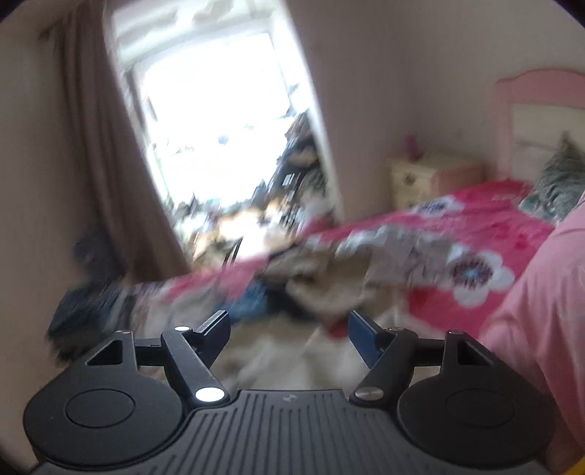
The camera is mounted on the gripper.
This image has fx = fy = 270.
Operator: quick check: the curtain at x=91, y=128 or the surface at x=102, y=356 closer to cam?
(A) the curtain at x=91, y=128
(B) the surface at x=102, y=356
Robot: B
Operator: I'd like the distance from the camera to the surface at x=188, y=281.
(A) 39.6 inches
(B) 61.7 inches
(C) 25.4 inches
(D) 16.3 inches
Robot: A
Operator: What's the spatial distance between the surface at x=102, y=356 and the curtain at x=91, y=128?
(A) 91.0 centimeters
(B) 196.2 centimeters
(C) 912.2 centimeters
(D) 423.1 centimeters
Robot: B
